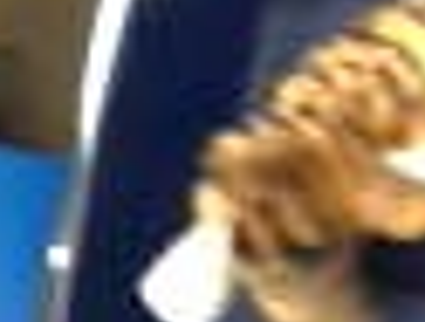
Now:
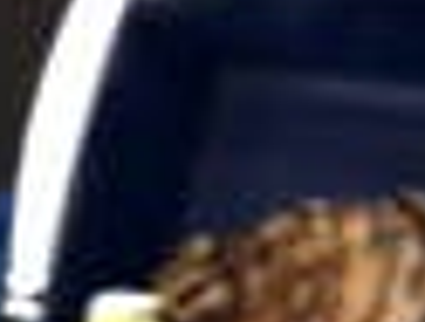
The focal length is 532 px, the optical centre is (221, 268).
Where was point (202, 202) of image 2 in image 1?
[264, 60]
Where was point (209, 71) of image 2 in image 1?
out of view
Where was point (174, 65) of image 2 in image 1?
out of view
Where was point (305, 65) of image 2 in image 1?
out of view
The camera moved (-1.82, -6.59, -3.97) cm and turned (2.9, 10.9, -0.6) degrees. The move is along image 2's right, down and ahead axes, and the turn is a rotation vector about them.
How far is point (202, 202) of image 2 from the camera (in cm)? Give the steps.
Same point in image 1: (264, 60)
Lens distortion: too large to triangulate
Estimated depth ≈ 37.7 cm
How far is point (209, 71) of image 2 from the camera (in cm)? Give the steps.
Same point in image 1: out of view, so can't triangulate
Estimated depth ≈ 37.6 cm
